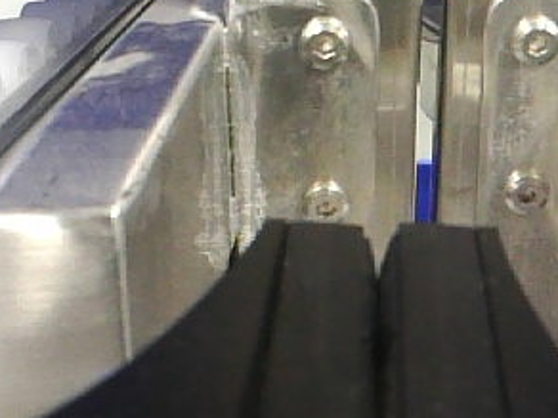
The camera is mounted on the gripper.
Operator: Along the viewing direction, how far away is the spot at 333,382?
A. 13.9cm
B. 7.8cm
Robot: B
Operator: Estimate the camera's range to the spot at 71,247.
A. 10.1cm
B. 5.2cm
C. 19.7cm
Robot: A
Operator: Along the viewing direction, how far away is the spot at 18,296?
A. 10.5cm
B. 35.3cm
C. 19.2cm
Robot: A
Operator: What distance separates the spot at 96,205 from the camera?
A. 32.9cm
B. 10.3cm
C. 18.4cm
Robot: B
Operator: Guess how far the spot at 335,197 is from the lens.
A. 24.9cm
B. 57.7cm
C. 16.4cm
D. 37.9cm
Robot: A
